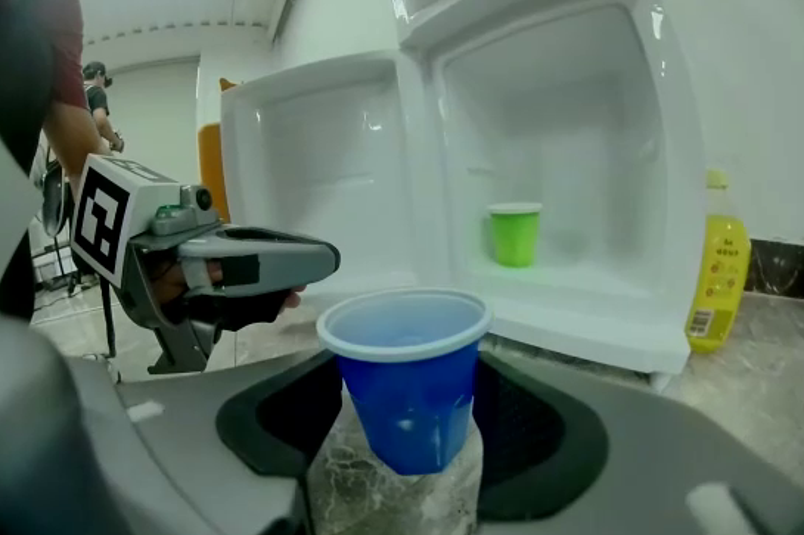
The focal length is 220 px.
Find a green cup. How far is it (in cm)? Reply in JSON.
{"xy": [515, 235], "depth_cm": 26.9}
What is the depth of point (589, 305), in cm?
19.5
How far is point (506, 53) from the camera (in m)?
0.227
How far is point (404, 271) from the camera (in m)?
0.324
